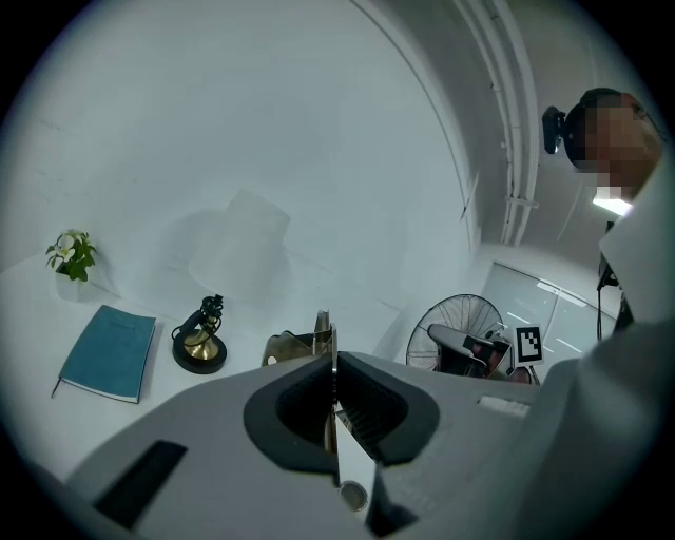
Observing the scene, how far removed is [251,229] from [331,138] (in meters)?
0.396

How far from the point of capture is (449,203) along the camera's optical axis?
3.321 feet

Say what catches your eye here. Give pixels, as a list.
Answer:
- panel [324, 326]

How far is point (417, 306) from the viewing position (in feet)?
3.821

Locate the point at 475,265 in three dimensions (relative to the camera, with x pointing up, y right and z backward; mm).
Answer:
(76, 2169, -2061)

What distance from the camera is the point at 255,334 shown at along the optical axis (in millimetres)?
469

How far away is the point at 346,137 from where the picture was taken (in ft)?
1.435

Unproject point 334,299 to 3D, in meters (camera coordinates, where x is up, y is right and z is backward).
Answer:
(-0.115, -0.012, -0.624)

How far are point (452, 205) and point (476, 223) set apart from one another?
1140 mm

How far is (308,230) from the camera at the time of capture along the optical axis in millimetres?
473

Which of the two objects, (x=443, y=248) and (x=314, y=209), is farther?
(x=443, y=248)

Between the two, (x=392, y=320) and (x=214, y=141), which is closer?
(x=214, y=141)

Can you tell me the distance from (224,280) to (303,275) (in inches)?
11.01

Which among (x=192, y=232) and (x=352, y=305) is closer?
(x=192, y=232)

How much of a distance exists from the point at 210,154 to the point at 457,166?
1.532m

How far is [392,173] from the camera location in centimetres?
59.7

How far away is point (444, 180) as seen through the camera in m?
0.882

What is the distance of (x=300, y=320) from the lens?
1.824 ft
